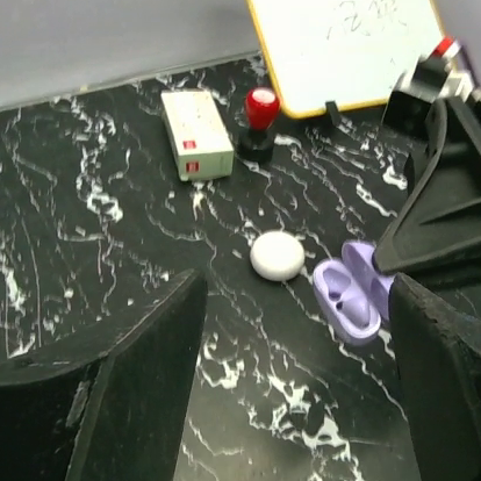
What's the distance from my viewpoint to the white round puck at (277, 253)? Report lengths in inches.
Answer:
16.1 inches.
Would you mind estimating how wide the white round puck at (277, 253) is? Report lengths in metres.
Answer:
0.048 metres.
